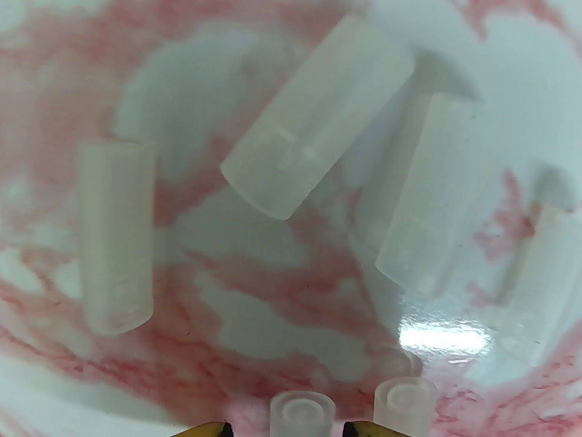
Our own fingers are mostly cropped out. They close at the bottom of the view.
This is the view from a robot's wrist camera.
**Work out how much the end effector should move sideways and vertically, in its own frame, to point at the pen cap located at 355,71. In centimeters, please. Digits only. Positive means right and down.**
1.8, -8.0

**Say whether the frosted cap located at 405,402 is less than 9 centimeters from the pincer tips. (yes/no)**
Yes.

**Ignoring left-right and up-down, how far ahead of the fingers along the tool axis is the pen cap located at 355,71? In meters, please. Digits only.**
0.013

